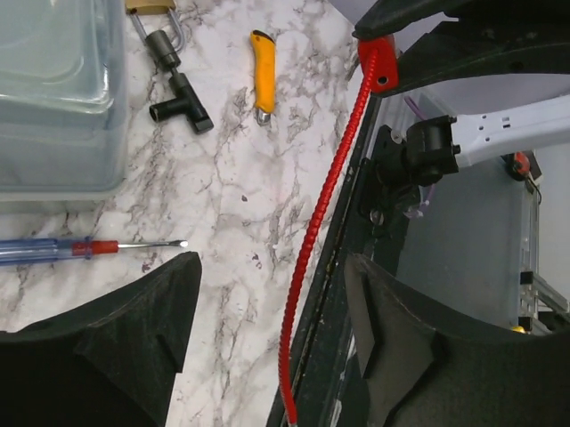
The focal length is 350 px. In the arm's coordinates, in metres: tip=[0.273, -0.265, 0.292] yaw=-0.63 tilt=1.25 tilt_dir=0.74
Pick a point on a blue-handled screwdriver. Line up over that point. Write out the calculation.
Blue-handled screwdriver: pixel (20, 251)
Going straight down, the gripper lands at: (150, 304)
Gap right in the picture ≈ -0.122 m
Gap up in the picture ≈ 0.041 m
Picture right, in the arm's axes = (cos(yaw), sin(yaw)) = (cos(-0.63), sin(-0.63)) = (0.808, -0.589)
Picture up, in the arm's axes = (-sin(yaw), cos(yaw)) = (0.589, 0.808)
Move = gap right · picture right + gap up · picture up = -0.122 · (0.808, -0.589) + 0.041 · (0.589, 0.808) = (-0.074, 0.105) m
Goal = tip + move = (0.273, -0.265) + (-0.074, 0.105) = (0.199, -0.160) m
Length of the move = √((-0.074)² + 0.105²) = 0.128 m
Lined up before moving (within 0.02 m)? 0.128 ≥ 0.02, so no
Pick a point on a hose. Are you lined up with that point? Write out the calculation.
Hose: pixel (351, 129)
Going straight down, the gripper lands at: (150, 304)
Gap right in the picture ≈ 0.034 m
Gap up in the picture ≈ 0.067 m
Picture right, in the arm's axes = (cos(yaw), sin(yaw)) = (cos(-0.63), sin(-0.63)) = (0.808, -0.589)
Picture up, in the arm's axes = (-sin(yaw), cos(yaw)) = (0.589, 0.808)
Move = gap right · picture right + gap up · picture up = 0.034 · (0.808, -0.589) + 0.067 · (0.589, 0.808) = (0.067, 0.034) m
Goal = tip + move = (0.273, -0.265) + (0.067, 0.034) = (0.340, -0.231) m
Length of the move = √(0.067² + 0.034²) = 0.075 m
Lined up (within 0.02 m)? 0.075 ≥ 0.02, so no
